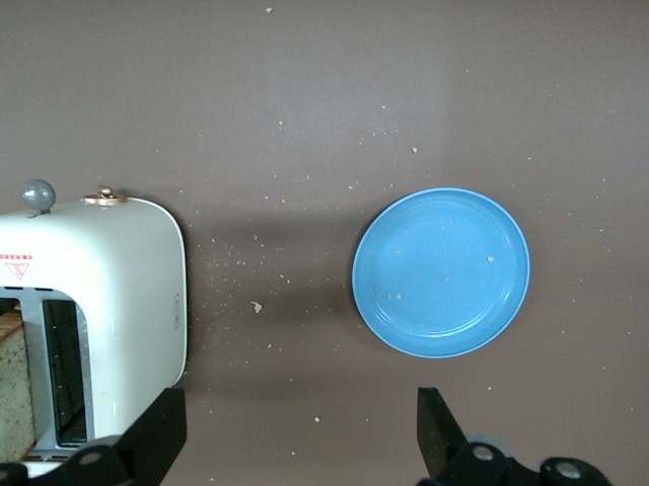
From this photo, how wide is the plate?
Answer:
Around 20.0 centimetres across.
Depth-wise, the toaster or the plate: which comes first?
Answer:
Should be the toaster.
